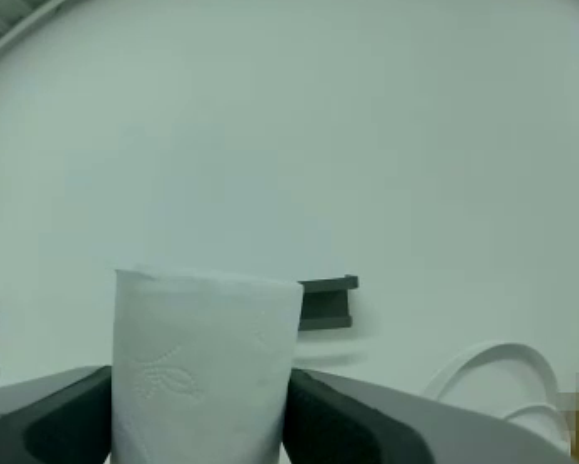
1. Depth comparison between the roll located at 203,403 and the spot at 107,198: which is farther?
The spot at 107,198.
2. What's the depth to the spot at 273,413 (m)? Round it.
0.07 m.
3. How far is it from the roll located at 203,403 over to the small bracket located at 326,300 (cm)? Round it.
50 cm.
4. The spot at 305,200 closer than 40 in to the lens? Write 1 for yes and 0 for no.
1
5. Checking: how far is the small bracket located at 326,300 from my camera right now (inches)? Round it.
21 in.
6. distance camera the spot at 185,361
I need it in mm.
54 mm.
